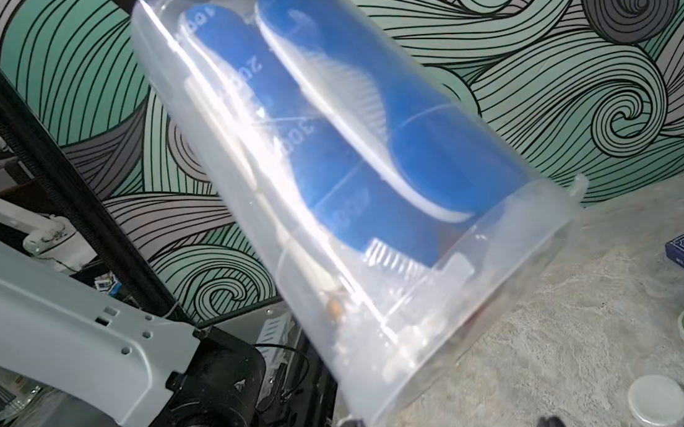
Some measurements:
camera range to the spot at pixel x=572, y=62:
0.518 m
the spot at pixel x=103, y=105 depth (from camera):
0.639 m
closer one (the spot at pixel x=93, y=152, the spot at pixel x=452, y=217):
The spot at pixel x=452, y=217
